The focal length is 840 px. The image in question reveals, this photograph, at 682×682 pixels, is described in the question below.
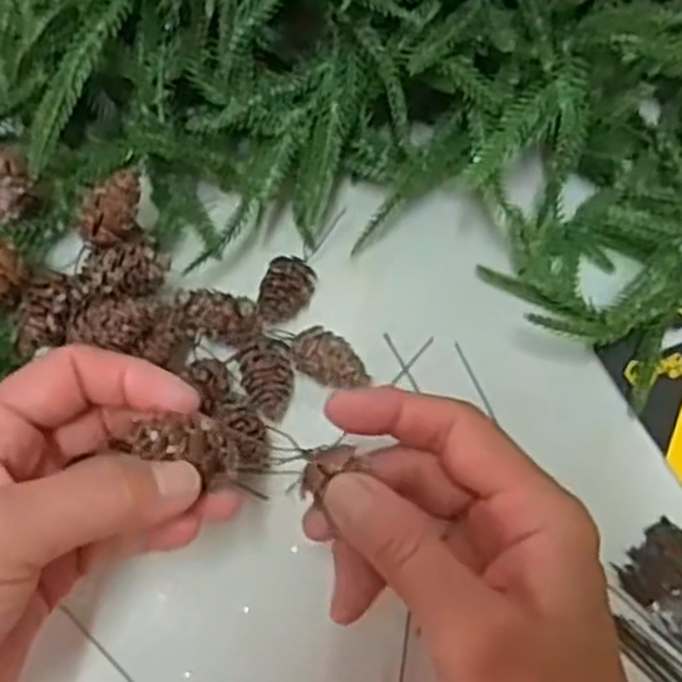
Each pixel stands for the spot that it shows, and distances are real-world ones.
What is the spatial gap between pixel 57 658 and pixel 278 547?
0.305ft

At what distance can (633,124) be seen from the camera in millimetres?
441

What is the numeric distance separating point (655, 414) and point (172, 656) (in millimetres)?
230

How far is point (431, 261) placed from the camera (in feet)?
1.346

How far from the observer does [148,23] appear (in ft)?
1.203

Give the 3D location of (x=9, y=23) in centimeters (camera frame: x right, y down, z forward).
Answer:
(-14.4, -13.8, 35.6)

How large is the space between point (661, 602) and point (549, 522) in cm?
12.0

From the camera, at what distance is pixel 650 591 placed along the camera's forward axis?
1.115 ft

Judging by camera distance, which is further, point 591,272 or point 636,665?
point 591,272

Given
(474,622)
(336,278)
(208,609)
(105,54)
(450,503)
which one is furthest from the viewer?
(336,278)

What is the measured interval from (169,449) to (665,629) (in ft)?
0.690

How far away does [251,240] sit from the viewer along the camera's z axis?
1.342ft

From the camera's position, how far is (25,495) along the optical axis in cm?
22.0

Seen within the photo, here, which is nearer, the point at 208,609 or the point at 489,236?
the point at 208,609

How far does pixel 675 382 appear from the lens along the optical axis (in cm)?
39.2

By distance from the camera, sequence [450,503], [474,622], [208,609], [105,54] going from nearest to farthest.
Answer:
[474,622], [450,503], [208,609], [105,54]

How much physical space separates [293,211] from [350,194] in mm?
36

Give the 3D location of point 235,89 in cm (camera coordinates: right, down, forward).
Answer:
(-4.7, -11.0, 36.8)

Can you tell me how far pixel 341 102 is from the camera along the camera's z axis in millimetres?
377

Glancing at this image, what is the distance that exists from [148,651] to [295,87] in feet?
0.810

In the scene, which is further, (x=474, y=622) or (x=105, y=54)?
(x=105, y=54)

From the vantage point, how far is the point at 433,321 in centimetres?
39.6

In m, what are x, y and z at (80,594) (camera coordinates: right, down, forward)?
(-0.099, 0.097, 0.315)
